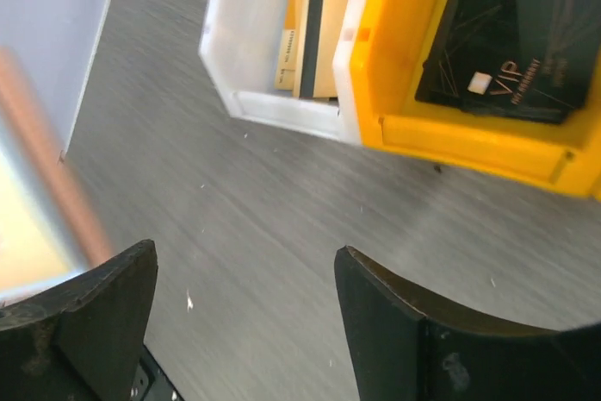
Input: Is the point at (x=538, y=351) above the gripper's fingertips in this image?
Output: no
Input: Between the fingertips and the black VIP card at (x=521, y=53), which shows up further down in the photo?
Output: the fingertips
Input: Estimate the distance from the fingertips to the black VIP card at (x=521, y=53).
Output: 19.6 cm
